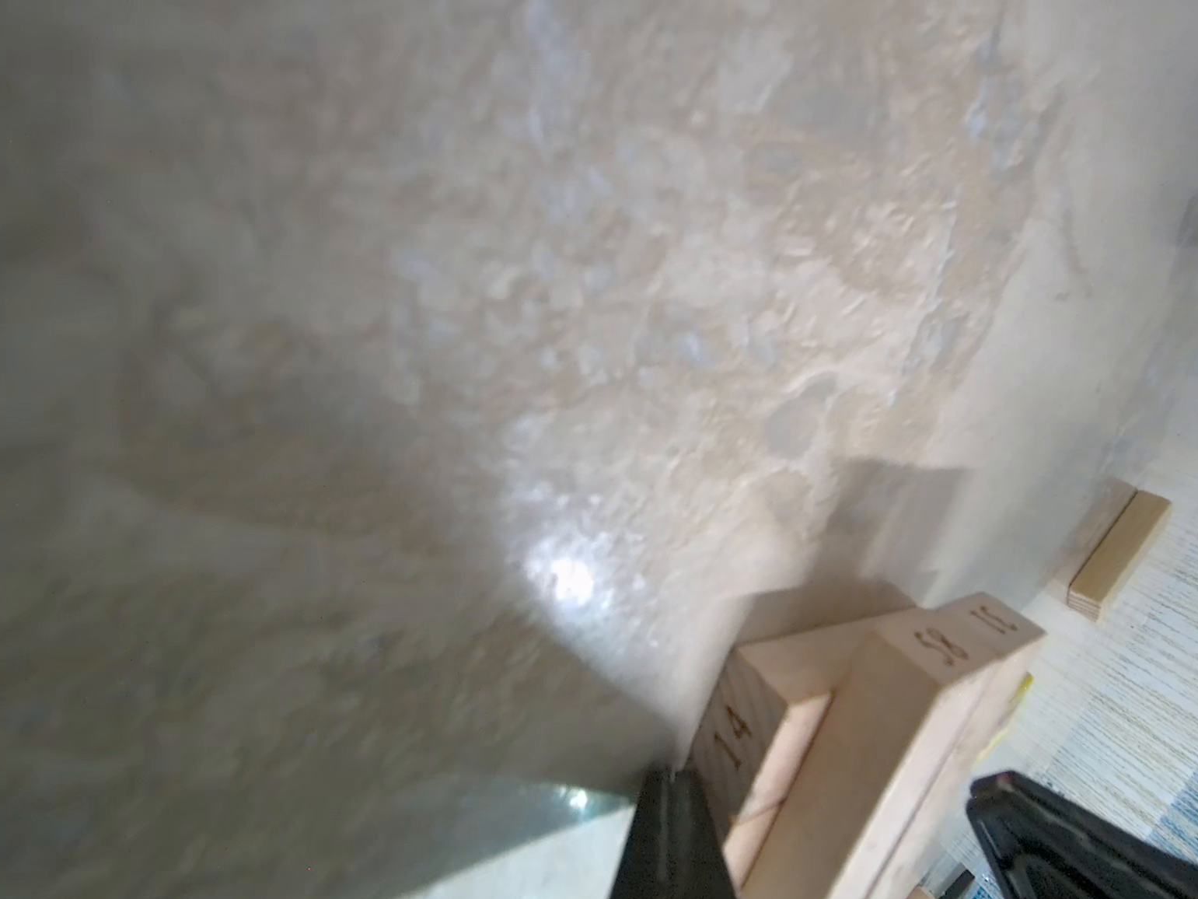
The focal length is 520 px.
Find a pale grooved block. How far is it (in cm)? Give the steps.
Position in the image: (1099, 581)
Opposite edges: (1077, 611), (1159, 497)
Size in the image = sqrt((1159 - 1077)^2 + (611 - 497)^2) = 140 px
Physical size: about 6.5 cm
Depth = focal length * physical size / size in the image = 520 * 6.5 / 140 = 24.1 cm
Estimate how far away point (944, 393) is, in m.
0.104
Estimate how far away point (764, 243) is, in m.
0.064
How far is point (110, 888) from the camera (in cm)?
5.0
